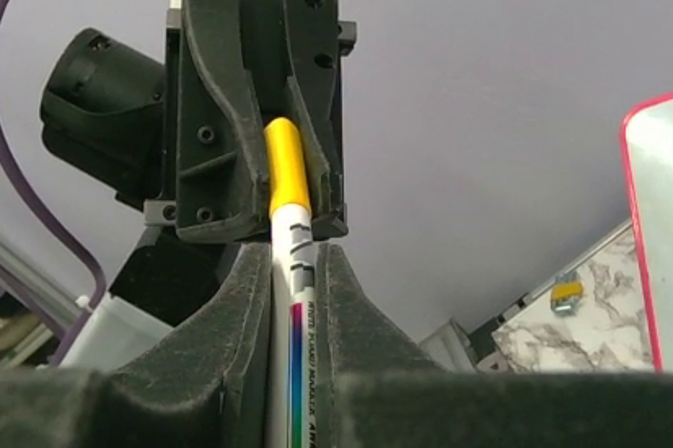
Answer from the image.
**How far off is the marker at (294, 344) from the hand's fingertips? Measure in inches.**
Estimated at 1.4 in.

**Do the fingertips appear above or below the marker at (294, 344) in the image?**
The fingertips appear above the marker at (294, 344) in the image.

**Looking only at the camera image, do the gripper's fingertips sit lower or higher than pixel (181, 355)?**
The gripper's fingertips are higher in the camera image.

